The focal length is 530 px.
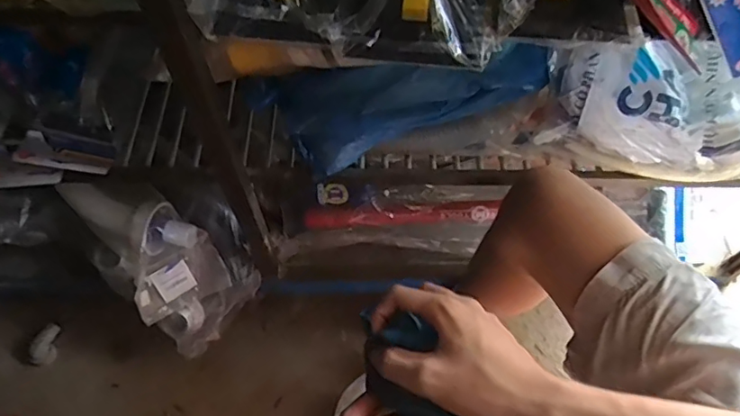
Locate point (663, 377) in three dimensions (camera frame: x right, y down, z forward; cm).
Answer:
(23.5, 13.6, 42.9)

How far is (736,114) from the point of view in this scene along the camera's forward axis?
0.62 m

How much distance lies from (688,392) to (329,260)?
1.859 ft

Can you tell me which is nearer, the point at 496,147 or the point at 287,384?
the point at 496,147

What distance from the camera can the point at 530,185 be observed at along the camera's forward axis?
0.55 m

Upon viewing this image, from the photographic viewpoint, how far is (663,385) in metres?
0.43

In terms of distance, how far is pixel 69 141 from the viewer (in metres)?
0.68

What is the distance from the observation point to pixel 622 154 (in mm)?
648

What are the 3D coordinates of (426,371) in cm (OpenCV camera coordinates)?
(3.7, 10.7, 35.0)

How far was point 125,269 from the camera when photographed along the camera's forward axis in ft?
2.52

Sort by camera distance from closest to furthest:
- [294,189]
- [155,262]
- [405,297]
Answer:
[405,297]
[155,262]
[294,189]

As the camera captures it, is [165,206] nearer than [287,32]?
No

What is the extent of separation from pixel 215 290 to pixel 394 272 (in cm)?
28.6

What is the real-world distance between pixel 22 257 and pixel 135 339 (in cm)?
24.1

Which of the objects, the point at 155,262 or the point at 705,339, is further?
the point at 155,262

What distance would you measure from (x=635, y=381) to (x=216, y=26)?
45.0 centimetres

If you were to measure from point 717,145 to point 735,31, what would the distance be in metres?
0.25

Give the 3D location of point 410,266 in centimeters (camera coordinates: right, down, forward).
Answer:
(6.7, 9.5, 87.6)

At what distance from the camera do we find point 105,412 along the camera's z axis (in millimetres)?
926

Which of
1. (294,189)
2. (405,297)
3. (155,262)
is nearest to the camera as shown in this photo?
(405,297)

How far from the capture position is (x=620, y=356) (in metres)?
0.45

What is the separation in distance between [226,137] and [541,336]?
28.87 inches

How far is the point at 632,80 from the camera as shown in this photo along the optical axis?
1.983 feet
